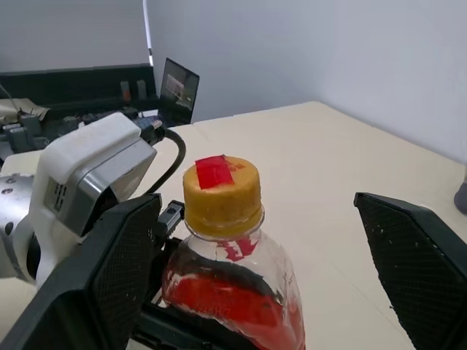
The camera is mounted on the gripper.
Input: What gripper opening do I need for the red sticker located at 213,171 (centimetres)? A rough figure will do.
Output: 1 cm.
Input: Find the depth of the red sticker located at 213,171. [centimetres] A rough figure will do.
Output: 9 cm.
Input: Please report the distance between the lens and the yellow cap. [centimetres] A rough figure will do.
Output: 9 cm.
